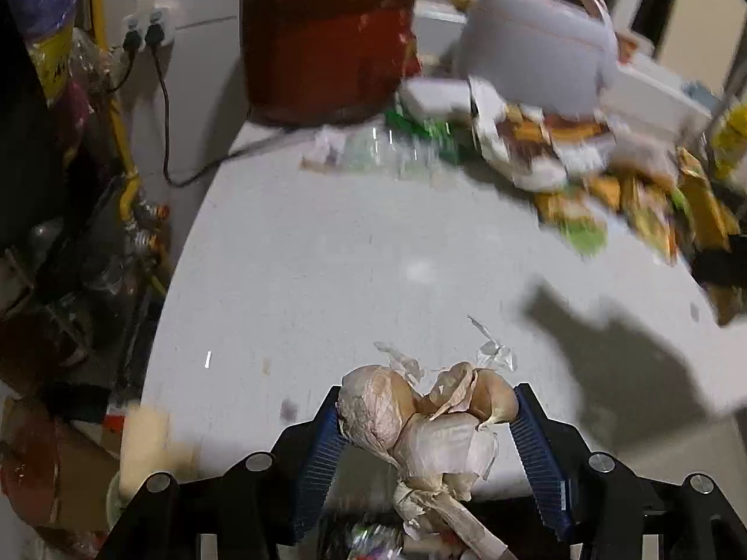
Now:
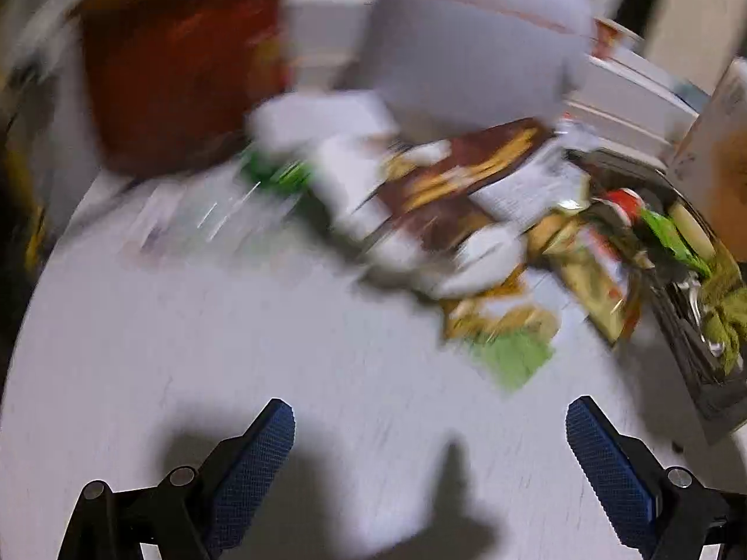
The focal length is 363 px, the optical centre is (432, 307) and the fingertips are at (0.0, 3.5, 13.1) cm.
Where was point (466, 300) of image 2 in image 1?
[552, 201]
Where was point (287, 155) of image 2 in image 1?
[426, 116]
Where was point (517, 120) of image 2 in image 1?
[578, 114]
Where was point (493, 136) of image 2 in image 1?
[563, 119]
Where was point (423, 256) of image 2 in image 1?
[532, 170]
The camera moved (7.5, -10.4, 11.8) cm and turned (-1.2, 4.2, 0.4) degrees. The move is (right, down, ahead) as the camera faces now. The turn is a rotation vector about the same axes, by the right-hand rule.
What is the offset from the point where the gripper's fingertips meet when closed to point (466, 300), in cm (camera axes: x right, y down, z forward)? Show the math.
In image 1: (552, 201)
Lens distortion: too large to triangulate
Estimated depth ≈ 21.4 cm
Right of the camera = (x - centre x) · depth / focal length = (466 - 432) · 21.4 / 363 = 2.0 cm
Down from the camera = (y - centre y) · depth / focal length = (300 - 307) · 21.4 / 363 = -0.4 cm
From the fingertips = (right, down, depth) - fingertips = (2.0, -0.4, 21.4) - (0.0, 3.5, 13.1) = (2.0, -3.9, 8.3) cm
Between the fingers? no
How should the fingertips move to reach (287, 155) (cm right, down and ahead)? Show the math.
In image 1: (426, 116)
Lens distortion: too large to triangulate
Estimated depth ≈ 22.4 cm
Right of the camera ≈ -10.2 cm
Down from the camera ≈ -10.7 cm
From the fingertips = (right, down, depth) - fingertips = (-10.2, -10.7, 22.4) - (0.0, 3.5, 13.1) = (-10.2, -14.2, 9.3) cm
Between the fingers? no
